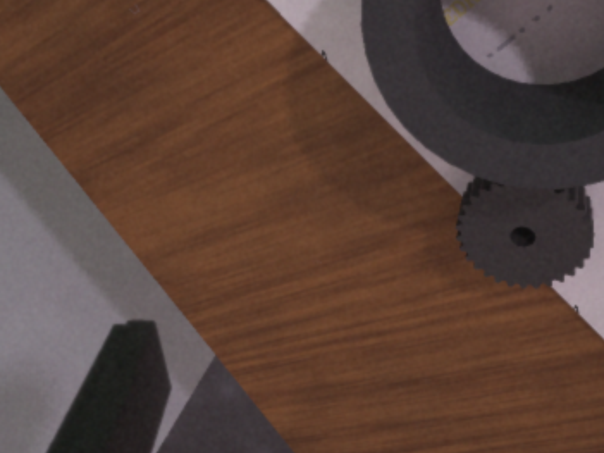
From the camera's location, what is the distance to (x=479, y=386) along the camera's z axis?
1.128 ft

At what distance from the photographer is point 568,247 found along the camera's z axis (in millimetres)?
249

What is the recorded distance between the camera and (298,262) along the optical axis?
1.100 ft

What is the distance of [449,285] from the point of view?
0.309 metres

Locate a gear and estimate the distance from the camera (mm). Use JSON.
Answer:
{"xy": [522, 247], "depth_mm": 257}

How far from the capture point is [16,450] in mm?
562

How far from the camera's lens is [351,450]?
0.415 meters
